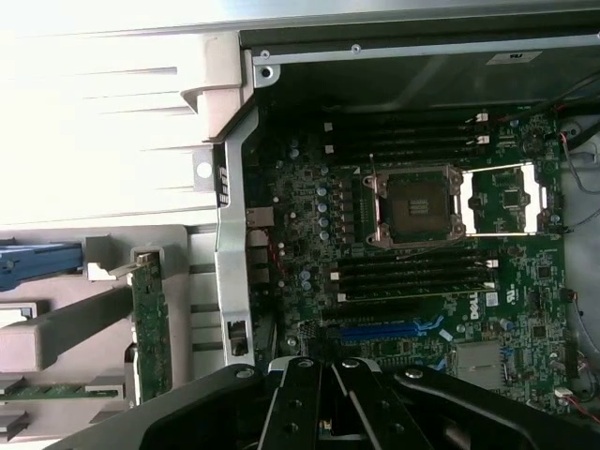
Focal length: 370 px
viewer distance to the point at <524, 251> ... 357 mm
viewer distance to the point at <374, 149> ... 349 mm
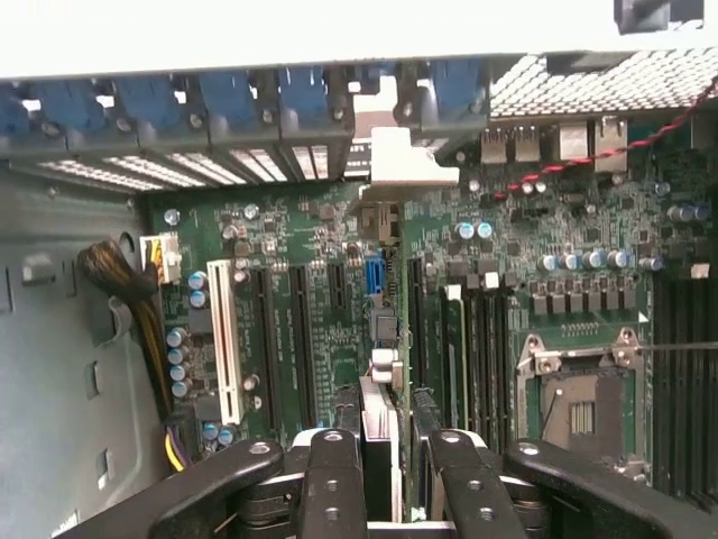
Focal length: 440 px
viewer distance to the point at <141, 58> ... 85 mm
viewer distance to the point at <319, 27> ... 86 mm
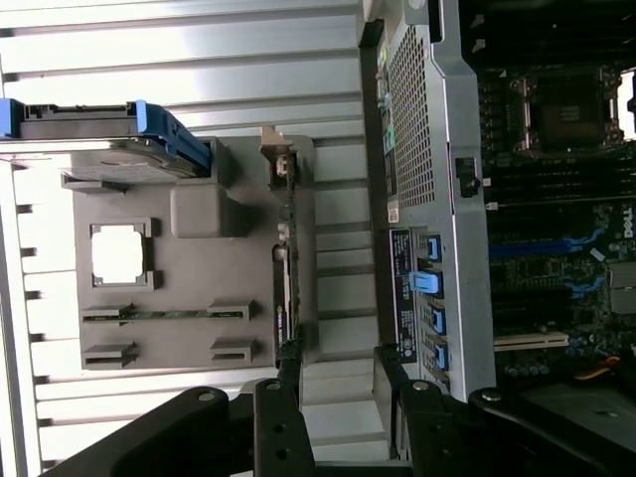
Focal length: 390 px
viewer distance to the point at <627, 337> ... 350 mm
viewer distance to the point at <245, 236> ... 355 mm
